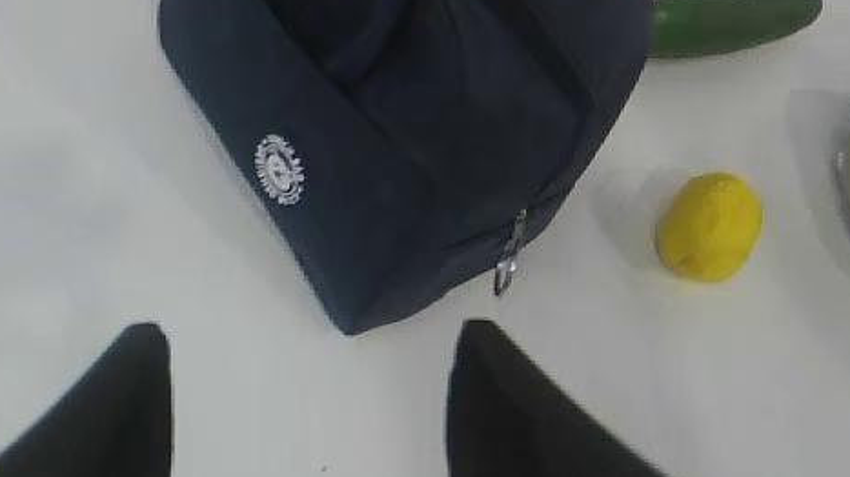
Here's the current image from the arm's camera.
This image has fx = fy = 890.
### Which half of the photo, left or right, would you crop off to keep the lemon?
Left

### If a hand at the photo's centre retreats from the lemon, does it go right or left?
Left

